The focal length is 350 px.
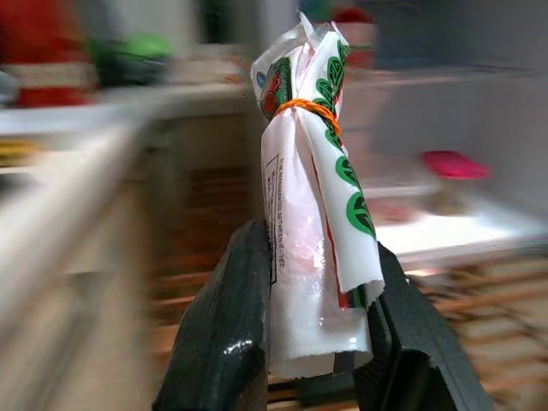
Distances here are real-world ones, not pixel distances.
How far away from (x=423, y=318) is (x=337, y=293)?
0.055 feet

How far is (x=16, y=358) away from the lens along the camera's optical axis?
0.770 ft

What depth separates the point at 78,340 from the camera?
12.45 inches

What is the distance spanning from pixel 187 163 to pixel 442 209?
60.8 centimetres

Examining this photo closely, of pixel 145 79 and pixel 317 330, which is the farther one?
pixel 145 79

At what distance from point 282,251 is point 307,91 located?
2.09 inches

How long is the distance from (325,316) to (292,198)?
26mm

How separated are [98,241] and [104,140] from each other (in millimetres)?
134

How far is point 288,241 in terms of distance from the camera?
0.073m

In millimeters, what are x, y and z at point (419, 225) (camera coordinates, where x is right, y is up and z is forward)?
(203, -29, 492)

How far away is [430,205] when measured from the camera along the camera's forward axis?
19.65 inches

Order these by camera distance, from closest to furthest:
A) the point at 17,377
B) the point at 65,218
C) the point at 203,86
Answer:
the point at 17,377
the point at 65,218
the point at 203,86

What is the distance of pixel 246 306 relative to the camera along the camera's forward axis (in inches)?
2.52

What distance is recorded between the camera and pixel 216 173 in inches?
33.88

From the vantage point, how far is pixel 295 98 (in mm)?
100

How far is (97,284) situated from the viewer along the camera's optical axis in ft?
1.231

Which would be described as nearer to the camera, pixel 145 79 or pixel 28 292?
pixel 28 292

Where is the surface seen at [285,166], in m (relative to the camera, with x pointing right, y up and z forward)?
(0.002, 0.009, 0.082)

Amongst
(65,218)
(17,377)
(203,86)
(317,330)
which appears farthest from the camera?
(203,86)

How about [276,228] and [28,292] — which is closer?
[276,228]

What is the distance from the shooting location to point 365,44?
0.424 metres

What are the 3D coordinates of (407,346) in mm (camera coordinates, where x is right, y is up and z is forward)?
(23, -24, 60)

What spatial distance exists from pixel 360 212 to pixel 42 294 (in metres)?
0.293
